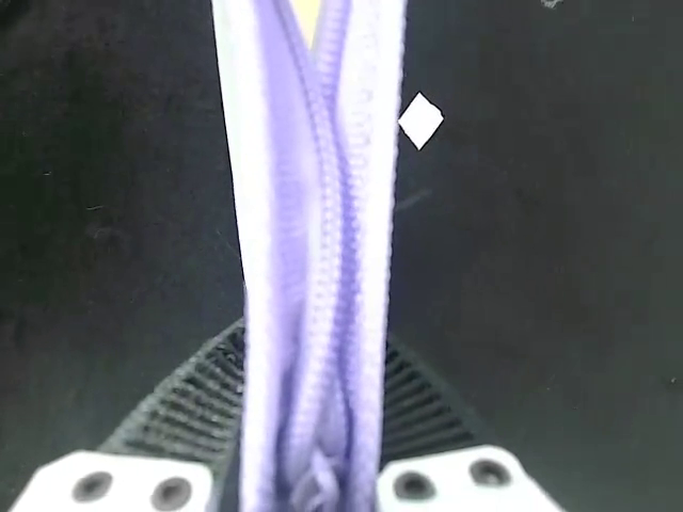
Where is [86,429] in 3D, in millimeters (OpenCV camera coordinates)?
(-126, 91, 248)

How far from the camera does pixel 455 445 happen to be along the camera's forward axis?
0.287 ft

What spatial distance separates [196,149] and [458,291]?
164mm

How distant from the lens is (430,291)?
278 millimetres

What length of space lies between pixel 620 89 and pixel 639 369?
174 mm

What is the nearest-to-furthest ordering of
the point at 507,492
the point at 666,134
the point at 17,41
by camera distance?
the point at 507,492, the point at 17,41, the point at 666,134

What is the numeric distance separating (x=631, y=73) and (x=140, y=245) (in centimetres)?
30.2

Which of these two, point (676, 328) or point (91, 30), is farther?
point (676, 328)

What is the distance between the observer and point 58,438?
0.245m

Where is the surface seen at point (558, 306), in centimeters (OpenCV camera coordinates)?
(13.5, 3.3, 29.4)

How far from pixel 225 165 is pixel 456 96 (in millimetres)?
134

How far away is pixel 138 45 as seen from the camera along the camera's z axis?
9.55 inches

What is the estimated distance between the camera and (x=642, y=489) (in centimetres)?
31.3

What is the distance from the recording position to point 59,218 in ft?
0.786

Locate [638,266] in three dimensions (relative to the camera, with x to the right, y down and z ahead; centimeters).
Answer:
(18.9, 0.9, 30.3)

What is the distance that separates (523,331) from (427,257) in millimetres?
75

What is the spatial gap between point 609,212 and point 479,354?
0.119m

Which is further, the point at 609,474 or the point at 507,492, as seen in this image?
the point at 609,474

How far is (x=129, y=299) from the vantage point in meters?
0.248

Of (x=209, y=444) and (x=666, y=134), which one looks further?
(x=666, y=134)

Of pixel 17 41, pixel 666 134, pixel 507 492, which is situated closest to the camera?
pixel 507 492

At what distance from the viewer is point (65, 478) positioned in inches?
2.97

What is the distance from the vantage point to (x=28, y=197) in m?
0.237
